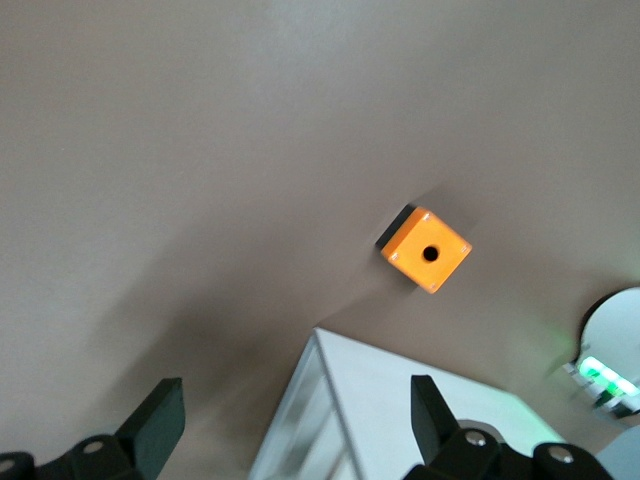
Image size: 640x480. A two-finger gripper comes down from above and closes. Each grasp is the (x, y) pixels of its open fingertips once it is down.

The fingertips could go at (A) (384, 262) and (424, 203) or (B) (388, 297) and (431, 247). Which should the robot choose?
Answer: A

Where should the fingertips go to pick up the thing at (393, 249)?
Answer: [[401, 275], [445, 220]]

